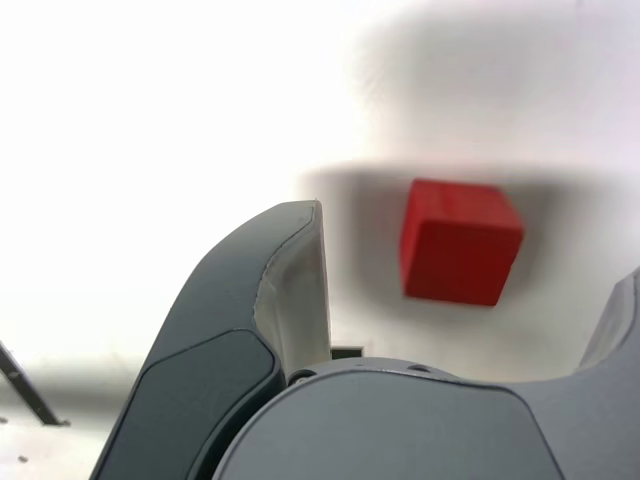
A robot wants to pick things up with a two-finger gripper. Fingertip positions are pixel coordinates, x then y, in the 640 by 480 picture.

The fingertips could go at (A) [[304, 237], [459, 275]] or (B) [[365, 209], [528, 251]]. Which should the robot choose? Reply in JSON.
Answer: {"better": "B", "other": "finger_hits_object"}

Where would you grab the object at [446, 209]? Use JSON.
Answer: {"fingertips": [[363, 218], [534, 241]]}

